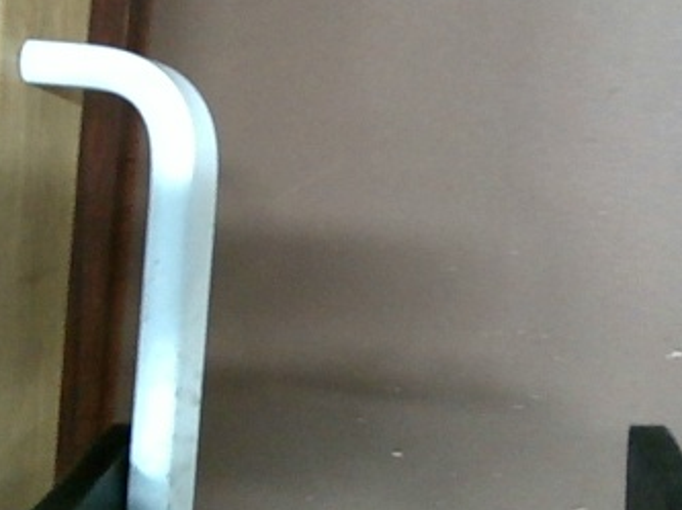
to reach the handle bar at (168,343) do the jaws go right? no
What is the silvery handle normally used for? Gripping and pulling something open
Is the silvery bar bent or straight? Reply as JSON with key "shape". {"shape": "bent"}
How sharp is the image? The image is somewhat soft and grainy, with little fine detail.
